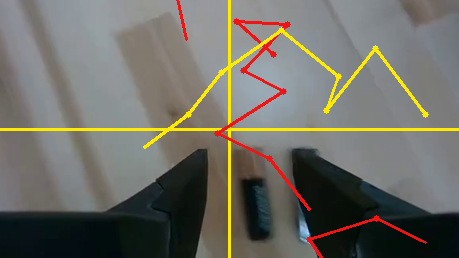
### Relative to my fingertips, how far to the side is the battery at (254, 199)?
right 0.4 cm

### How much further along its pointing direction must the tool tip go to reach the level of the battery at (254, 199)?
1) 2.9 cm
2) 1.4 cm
2

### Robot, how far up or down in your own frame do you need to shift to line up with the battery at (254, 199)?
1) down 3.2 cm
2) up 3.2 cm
1

